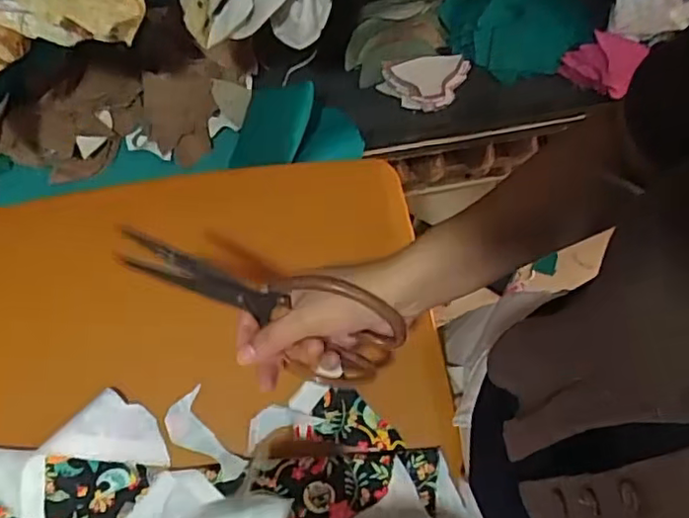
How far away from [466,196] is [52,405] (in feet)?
2.76

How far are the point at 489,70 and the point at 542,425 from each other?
1.841 ft

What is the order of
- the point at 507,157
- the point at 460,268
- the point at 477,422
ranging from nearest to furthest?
1. the point at 460,268
2. the point at 477,422
3. the point at 507,157

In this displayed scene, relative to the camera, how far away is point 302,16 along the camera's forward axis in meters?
0.59

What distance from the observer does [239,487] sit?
522 mm

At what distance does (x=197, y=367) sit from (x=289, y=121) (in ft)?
1.32

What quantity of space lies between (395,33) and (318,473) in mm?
527

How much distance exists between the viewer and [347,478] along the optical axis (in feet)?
1.74

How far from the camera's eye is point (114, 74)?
2.588 ft

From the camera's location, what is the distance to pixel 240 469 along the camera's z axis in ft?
1.75

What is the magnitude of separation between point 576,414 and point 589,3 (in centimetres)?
67.5

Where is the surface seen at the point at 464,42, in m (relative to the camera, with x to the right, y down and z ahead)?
(0.151, -0.272, 0.785)

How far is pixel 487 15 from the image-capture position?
792 mm

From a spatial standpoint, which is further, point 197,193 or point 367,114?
point 367,114

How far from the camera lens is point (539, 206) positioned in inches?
15.80

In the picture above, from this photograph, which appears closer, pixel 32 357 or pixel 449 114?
pixel 449 114

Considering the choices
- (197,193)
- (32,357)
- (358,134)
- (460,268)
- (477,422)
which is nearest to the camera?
(460,268)

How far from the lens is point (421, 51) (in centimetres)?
78.8

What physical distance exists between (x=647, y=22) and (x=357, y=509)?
0.66m

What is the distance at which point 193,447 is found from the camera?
55.5 centimetres

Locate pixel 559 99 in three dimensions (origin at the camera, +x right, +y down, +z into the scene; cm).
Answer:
(26.9, -19.9, 77.8)

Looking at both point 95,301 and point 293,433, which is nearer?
point 293,433

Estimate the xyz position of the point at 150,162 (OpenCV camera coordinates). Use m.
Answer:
(-0.237, -0.117, 0.766)
